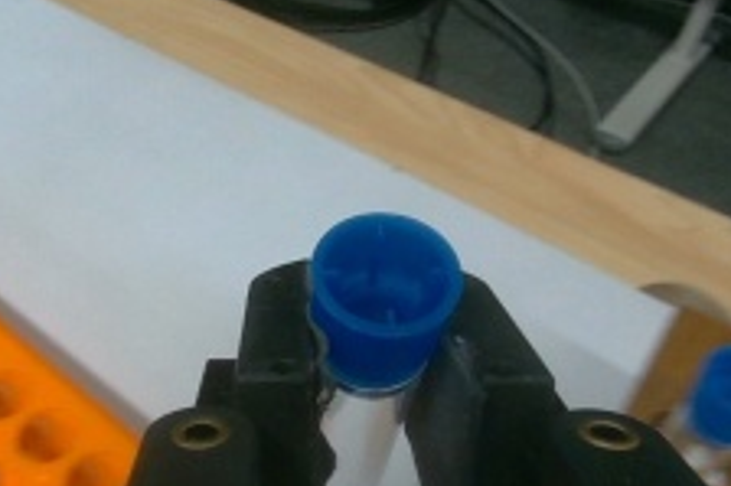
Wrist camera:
How wide is the blue cap seen at column 386, row 269 where the fingers would close on it, in millimetres?
Answer:
I'd say 17 mm.
